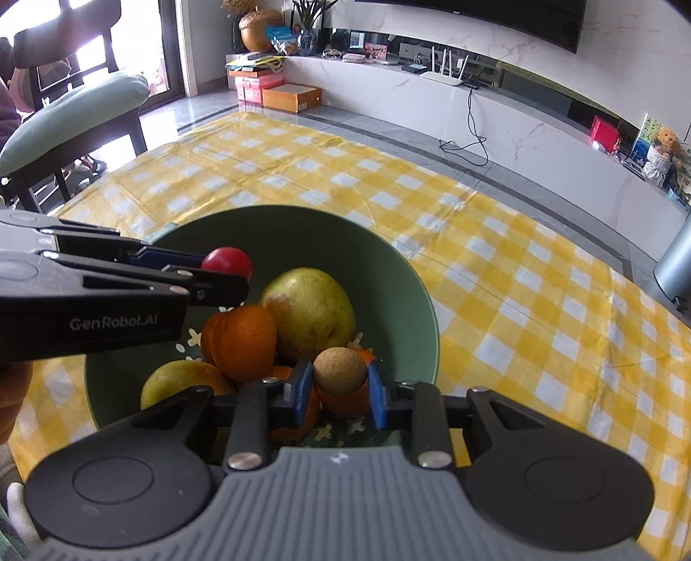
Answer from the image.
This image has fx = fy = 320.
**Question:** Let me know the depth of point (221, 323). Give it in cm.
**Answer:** 17.0

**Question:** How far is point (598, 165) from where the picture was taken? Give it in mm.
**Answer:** 1021

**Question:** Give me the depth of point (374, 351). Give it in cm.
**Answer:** 22.2

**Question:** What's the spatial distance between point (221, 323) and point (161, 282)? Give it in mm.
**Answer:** 64

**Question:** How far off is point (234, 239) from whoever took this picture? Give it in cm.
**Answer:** 23.1

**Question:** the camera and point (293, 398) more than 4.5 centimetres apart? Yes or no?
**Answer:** yes

